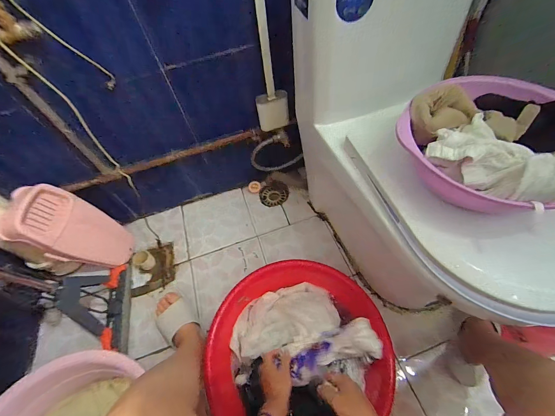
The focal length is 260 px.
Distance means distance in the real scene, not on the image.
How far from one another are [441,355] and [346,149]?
0.575 meters

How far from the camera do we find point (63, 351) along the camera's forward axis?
80.4 centimetres

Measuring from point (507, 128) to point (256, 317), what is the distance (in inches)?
26.10

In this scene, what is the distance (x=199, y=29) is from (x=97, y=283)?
0.787 m

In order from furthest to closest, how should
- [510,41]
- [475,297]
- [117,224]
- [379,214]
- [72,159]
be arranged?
1. [117,224]
2. [72,159]
3. [510,41]
4. [379,214]
5. [475,297]

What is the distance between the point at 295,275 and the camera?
74.1 cm

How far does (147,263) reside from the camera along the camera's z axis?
34.28 inches

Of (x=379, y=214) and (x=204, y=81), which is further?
(x=204, y=81)

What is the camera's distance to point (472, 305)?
0.397m

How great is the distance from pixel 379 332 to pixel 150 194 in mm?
832

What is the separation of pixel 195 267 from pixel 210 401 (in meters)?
0.414

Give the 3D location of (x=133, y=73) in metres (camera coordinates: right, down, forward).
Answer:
(-0.354, -0.331, 0.637)

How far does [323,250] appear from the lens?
0.914 metres

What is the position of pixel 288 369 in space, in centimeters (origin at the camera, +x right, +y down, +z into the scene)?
(2.2, 34.3, 57.8)

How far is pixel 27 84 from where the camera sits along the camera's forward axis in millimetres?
562

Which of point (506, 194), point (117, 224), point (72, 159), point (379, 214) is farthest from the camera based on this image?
point (117, 224)

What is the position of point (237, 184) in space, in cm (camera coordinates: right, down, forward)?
(-16.3, -9.5, 106.9)

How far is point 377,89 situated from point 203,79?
46.2 centimetres

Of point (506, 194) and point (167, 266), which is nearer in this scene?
point (506, 194)

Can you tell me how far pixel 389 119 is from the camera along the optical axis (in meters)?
0.538

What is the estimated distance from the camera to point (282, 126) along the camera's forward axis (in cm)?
83.2

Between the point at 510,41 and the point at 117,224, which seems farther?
the point at 117,224

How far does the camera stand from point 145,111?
27.85 inches
